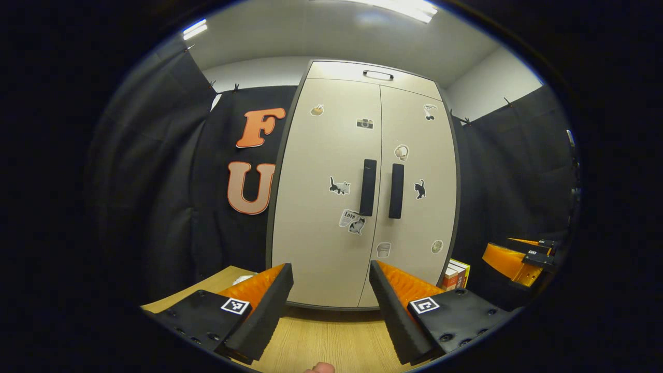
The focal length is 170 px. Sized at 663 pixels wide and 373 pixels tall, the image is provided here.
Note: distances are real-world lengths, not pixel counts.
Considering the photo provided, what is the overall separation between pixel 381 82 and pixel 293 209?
54.0 cm

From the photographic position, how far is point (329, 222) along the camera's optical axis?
1.268 feet

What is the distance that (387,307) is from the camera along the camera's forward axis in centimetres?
7.9

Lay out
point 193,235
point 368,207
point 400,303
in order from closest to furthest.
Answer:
point 400,303
point 368,207
point 193,235

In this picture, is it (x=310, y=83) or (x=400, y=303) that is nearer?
(x=400, y=303)

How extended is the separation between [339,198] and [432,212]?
0.255 meters

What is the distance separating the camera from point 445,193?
38.2 centimetres

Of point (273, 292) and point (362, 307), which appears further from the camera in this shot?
point (362, 307)

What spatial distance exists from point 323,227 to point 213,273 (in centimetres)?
100.2

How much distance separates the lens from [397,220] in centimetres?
38.0

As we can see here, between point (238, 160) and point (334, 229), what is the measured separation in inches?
30.76

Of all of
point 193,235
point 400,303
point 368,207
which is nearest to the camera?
point 400,303

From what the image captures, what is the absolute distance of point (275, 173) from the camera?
0.400 m

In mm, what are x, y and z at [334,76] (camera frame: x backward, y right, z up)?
(-443, 11, 440)

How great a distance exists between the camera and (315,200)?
0.390 meters

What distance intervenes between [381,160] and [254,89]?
114.3 cm

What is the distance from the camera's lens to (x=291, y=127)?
41.4cm

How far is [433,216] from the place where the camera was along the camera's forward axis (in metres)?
0.377

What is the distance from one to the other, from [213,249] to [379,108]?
119.6 centimetres

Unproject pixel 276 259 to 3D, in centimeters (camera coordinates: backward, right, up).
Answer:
(-37.9, -14.2, -20.5)

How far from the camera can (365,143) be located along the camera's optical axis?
401mm

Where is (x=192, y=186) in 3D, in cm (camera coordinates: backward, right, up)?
(-70.9, -79.5, 1.9)
